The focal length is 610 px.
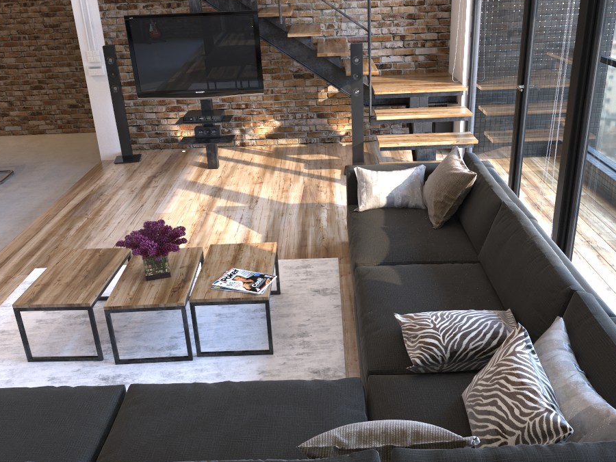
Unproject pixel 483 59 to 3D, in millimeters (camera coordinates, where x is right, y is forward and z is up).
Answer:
(1557, 5351, 1523)

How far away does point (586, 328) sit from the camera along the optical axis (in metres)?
2.10

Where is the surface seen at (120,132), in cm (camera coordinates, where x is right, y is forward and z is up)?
(-198, 647, 105)

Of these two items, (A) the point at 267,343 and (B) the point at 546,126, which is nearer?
(A) the point at 267,343

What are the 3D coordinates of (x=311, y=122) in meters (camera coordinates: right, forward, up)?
(0.04, 6.79, 1.22)

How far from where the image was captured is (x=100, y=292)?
3200 mm

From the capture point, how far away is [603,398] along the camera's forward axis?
1884mm

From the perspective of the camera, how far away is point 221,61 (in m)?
5.62

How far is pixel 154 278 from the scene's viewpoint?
3258 mm

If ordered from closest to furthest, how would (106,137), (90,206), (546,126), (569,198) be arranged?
1. (569,198)
2. (546,126)
3. (90,206)
4. (106,137)

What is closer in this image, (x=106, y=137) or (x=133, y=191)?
(x=133, y=191)

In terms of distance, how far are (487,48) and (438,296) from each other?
3113 mm

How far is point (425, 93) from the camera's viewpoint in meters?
5.83

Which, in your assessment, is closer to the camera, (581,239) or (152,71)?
(581,239)

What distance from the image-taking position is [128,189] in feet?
18.8

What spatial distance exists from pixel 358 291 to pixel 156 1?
4.58 m

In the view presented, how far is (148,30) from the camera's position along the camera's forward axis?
5.51m

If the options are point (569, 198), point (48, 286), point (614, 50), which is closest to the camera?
point (614, 50)

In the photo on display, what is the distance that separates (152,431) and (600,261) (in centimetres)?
242

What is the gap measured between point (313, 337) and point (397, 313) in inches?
26.3

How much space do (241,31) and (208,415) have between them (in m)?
4.12

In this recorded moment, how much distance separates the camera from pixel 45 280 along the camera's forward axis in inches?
131

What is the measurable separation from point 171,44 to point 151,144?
1.64 m
